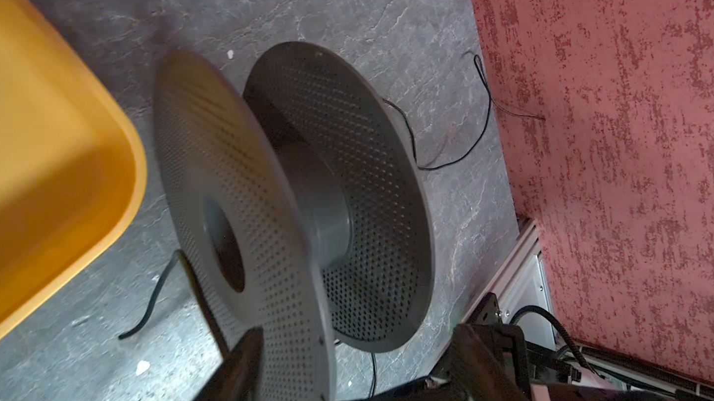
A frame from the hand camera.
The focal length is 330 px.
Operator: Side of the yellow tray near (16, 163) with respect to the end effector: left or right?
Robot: left
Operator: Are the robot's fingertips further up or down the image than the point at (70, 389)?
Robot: up
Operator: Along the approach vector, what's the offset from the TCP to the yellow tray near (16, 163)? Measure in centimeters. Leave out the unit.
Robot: 12
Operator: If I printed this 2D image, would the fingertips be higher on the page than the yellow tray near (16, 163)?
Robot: no
